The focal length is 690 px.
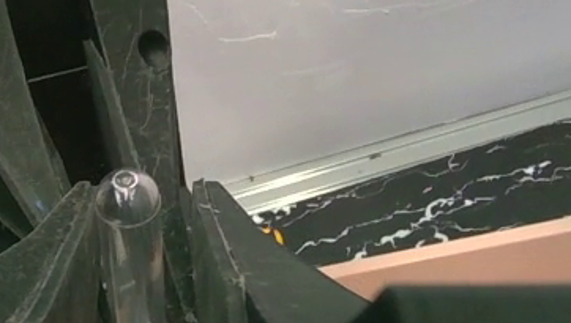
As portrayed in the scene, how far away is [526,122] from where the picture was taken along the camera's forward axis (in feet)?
2.598

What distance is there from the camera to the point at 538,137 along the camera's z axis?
29.14 inches

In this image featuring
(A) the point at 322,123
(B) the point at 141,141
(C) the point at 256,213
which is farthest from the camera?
(A) the point at 322,123

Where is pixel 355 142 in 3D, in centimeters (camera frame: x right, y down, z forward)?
(7.8, -2.3, 83.2)

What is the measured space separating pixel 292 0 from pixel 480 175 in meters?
0.250

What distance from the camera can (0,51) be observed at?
5.91 inches

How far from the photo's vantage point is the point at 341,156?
81.1 cm

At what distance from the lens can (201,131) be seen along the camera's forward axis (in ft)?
2.520

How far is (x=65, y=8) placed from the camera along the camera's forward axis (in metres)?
0.167

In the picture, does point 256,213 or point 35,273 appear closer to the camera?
point 35,273

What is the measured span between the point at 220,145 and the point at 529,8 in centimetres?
36.0

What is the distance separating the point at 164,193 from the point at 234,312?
8.7 centimetres

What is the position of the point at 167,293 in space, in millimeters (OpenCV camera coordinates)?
(-26, 29, 152)

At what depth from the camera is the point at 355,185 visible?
28.76 inches

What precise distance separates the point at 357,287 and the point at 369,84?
35.7cm

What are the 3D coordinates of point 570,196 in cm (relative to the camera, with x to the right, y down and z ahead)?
(25.1, 2.9, 67.8)

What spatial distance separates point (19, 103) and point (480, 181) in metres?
0.606

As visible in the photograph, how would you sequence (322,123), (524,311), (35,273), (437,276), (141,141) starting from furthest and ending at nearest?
(322,123) > (437,276) > (141,141) > (35,273) > (524,311)

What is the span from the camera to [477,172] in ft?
2.350

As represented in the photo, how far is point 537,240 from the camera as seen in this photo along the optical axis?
18.54 inches

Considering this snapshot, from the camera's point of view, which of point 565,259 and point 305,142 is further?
point 305,142

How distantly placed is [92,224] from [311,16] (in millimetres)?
612
